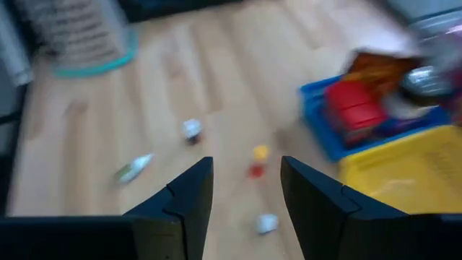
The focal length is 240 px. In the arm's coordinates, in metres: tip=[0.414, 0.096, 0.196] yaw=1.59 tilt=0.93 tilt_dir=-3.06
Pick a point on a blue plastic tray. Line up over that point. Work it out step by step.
Blue plastic tray: at (312, 90)
Where the gripper would land: (254, 236)
Error right in the image ≈ 0.090 m
Error up in the image ≈ 0.179 m
Image right, in the arm's axes = (cos(yaw), sin(yaw)) = (cos(1.59), sin(1.59)) = (-0.019, 1.000)
Image up, in the arm's axes = (-sin(yaw), cos(yaw)) = (-1.000, -0.019)
Move = error right × image right + error up × image up = 0.090 × (-0.019, 1.000) + 0.179 × (-1.000, -0.019) = (-0.181, 0.087) m
New position = tip + move = (0.414, 0.096) + (-0.181, 0.087) = (0.233, 0.183) m
Distance to move = √((-0.181)² + 0.087²) = 0.201 m
Lined up already (within 0.02 m)? 0.201 ≥ 0.02, so no
